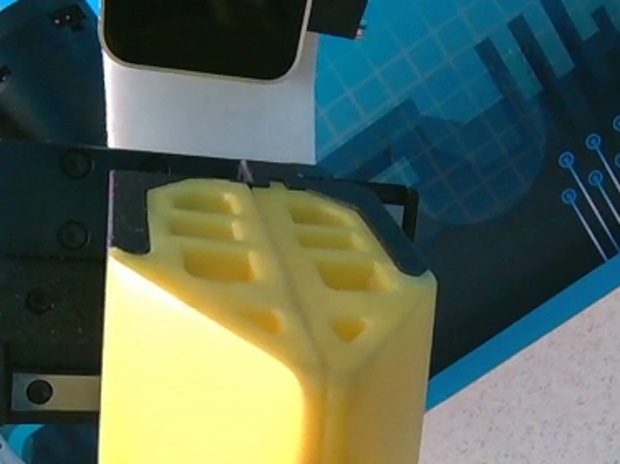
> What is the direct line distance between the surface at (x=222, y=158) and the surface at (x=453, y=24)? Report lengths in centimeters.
66
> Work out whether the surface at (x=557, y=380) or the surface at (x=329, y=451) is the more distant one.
surface at (x=557, y=380)
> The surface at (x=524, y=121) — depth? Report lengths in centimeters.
77
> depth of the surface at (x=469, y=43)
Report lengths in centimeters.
75
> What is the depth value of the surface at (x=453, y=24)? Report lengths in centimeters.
74
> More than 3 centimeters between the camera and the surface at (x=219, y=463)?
yes
